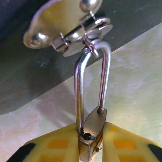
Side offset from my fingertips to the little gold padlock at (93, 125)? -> 0.2 cm right
